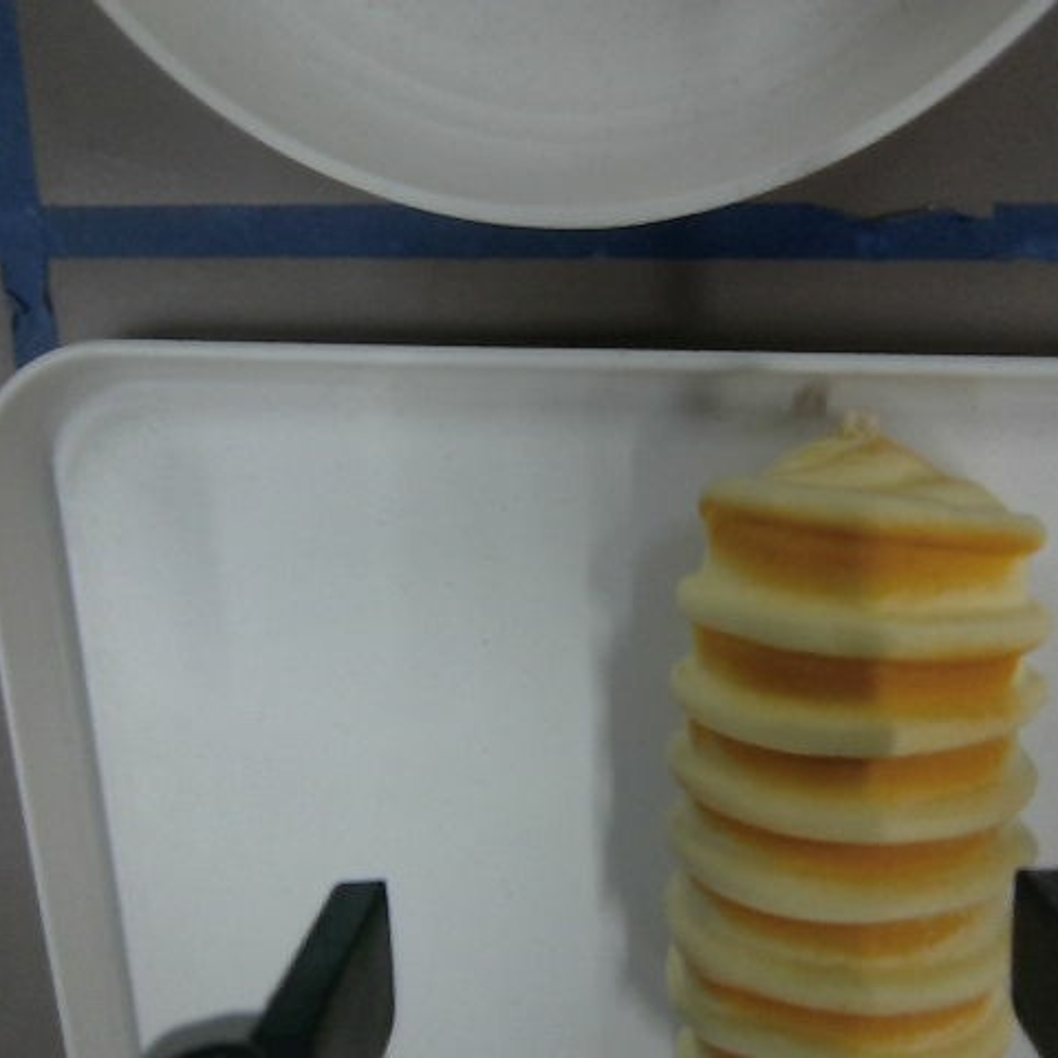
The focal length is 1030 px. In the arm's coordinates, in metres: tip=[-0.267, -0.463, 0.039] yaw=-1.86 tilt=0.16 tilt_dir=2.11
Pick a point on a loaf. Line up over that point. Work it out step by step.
Loaf: at (858, 748)
Spot straight below the gripper: (696, 875)
Gap right in the picture ≈ 0.024 m
Gap up in the picture ≈ 0.025 m
Picture right, in the arm's axes = (cos(yaw), sin(yaw)) = (cos(-1.86), sin(-1.86)) = (-0.285, -0.958)
Picture up, in the arm's axes = (-sin(yaw), cos(yaw)) = (0.958, -0.285)
Move = gap right * picture right + gap up * picture up = 0.024 * (-0.285, -0.958) + 0.025 * (0.958, -0.285) = (0.017, -0.030) m
New position = tip + move = (-0.267, -0.463) + (0.017, -0.030) = (-0.250, -0.493) m
Distance to move = sqrt(0.017^2 + (-0.030)^2) = 0.034 m
Lined up before moving (within 0.02 m)? 0.034 >= 0.02, so no
